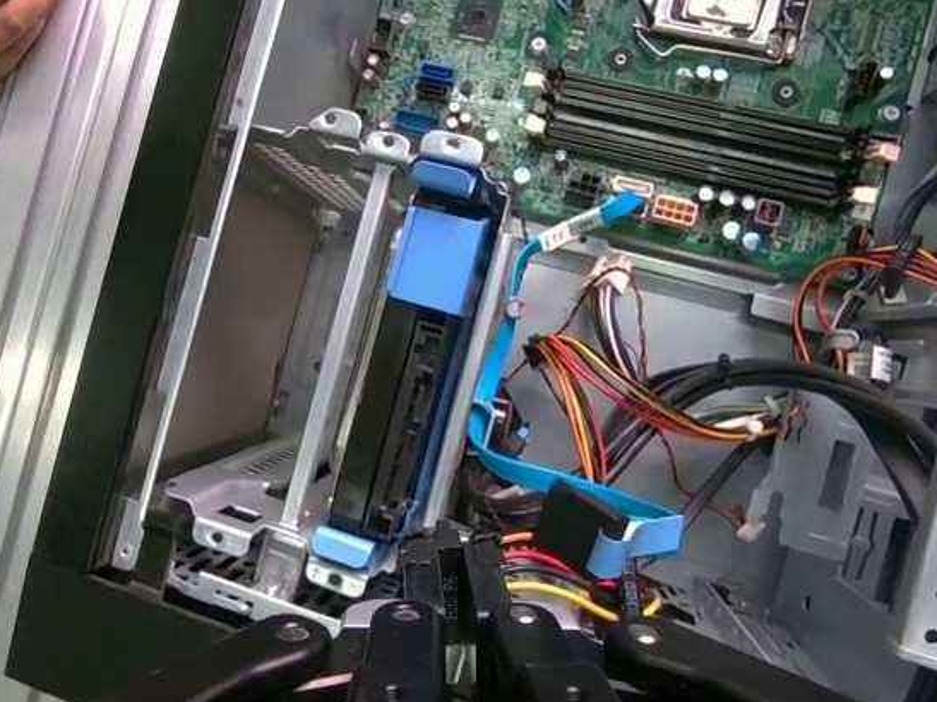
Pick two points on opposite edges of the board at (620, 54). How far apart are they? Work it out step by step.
Actual span ~ 24.3 cm
Edge pixels: (391, 54), (920, 54)
Span in the image = 920 - 391 = 529 px
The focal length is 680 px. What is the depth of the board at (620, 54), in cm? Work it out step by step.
Depth = focal length * actual span / span in the image = 680 * 24.3 / 529 = 31.2 cm
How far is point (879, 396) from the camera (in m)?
0.22
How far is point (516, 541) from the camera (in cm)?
17.4
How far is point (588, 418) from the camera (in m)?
0.27
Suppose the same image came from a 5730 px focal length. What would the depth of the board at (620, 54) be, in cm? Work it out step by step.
Depth = focal length * actual span / span in the image = 5730 * 24.3 / 529 = 263.2 cm
